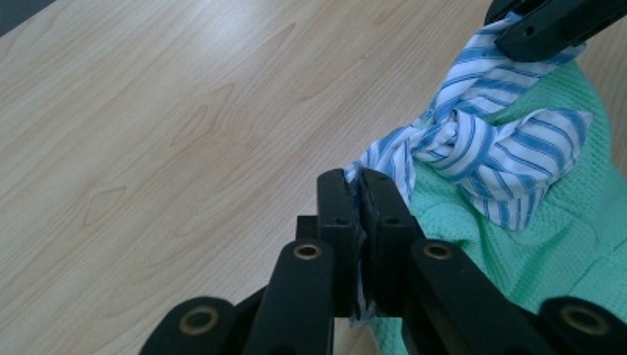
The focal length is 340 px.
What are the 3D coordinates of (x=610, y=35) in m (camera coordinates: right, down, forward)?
(0.217, -0.104, 0.245)

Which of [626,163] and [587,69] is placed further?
[587,69]

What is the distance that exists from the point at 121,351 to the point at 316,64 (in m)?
0.209

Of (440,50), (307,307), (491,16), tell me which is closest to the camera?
(307,307)

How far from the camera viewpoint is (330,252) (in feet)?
0.231

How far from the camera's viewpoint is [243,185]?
0.673 feet

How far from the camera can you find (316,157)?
0.695 ft

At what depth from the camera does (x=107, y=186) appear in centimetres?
20.8

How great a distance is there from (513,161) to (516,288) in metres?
0.071

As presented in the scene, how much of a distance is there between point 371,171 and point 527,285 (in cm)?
12.6

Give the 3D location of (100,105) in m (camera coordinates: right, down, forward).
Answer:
(-0.148, -0.050, 0.235)

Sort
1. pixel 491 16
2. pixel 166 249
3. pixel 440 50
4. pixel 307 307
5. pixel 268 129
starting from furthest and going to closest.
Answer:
pixel 440 50, pixel 268 129, pixel 166 249, pixel 491 16, pixel 307 307

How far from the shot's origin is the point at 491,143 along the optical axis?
128mm

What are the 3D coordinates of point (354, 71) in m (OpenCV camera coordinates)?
(0.029, -0.075, 0.240)

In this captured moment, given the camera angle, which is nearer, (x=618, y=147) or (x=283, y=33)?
(x=618, y=147)

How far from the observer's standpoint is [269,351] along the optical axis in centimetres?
4.9

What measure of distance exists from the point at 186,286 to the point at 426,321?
149mm

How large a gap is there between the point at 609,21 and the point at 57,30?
0.349 meters

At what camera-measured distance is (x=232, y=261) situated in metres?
0.186

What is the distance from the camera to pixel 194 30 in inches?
10.34

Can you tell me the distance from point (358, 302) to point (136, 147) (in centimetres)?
19.2

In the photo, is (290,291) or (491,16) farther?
(491,16)

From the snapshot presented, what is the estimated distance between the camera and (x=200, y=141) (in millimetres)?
220
